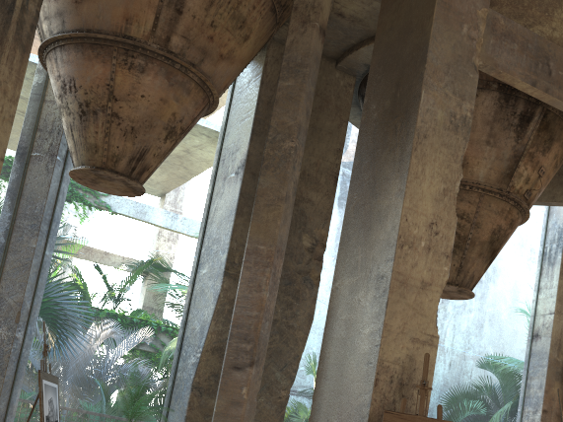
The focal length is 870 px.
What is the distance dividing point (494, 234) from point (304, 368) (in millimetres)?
37618

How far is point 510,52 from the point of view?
10035 mm

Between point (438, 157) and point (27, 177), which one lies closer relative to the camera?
point (438, 157)

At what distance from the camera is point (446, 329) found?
57035 mm

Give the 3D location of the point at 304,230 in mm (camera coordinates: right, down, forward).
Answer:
(301, 258, 11446)

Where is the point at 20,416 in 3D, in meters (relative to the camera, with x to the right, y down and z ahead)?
(-12.38, 9.76, 41.35)

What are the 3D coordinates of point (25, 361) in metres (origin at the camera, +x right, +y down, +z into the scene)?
(-11.03, 6.52, 37.89)

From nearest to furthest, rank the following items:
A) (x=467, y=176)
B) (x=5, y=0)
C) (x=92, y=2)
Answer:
1. (x=5, y=0)
2. (x=92, y=2)
3. (x=467, y=176)

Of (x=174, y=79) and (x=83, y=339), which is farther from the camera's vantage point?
(x=83, y=339)

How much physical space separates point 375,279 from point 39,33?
470 centimetres

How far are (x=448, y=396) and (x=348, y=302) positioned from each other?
165 ft

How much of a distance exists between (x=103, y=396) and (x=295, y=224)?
29.5 metres

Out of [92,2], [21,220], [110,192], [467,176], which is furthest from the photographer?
[21,220]

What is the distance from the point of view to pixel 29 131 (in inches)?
1568

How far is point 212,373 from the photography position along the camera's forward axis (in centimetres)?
1079

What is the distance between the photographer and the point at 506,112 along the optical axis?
11018 mm

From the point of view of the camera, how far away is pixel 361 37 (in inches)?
451

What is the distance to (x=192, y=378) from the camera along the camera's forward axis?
10.7m

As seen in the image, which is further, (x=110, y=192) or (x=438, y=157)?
(x=110, y=192)

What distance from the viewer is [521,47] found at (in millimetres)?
10130

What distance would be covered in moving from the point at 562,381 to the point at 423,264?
8658 millimetres

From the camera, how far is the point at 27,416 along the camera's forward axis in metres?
40.6

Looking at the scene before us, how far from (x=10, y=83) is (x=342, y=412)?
162 inches
